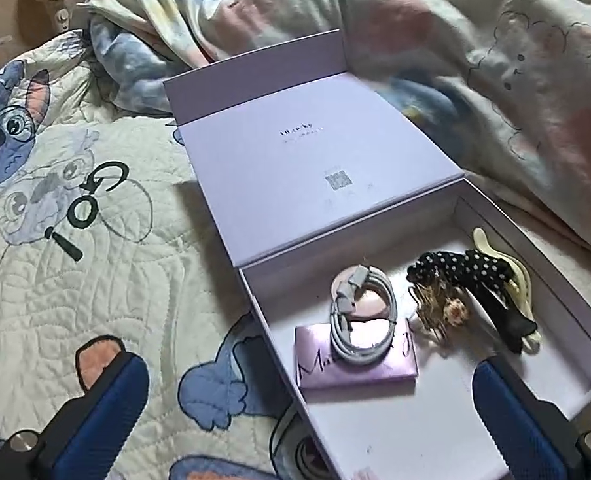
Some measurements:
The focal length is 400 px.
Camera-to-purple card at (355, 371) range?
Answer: 11.0 inches
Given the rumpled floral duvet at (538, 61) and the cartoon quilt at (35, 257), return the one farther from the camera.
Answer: the cartoon quilt
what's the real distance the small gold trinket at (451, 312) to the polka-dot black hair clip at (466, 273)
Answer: 1.3 inches
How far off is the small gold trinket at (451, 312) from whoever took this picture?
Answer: 11.3 inches
